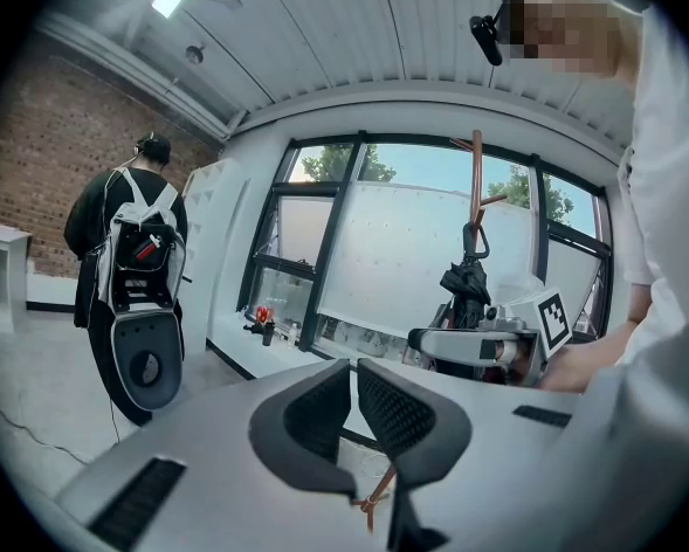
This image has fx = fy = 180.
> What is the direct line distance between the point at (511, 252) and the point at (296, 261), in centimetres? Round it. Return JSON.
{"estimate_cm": 188}
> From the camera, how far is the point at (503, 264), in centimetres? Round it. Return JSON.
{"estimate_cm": 101}
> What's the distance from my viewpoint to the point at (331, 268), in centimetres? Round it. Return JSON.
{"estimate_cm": 153}
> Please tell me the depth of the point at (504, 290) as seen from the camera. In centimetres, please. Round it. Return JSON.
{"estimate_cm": 100}
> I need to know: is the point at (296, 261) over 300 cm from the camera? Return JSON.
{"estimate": false}
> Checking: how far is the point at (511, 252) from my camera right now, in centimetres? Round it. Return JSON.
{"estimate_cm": 99}
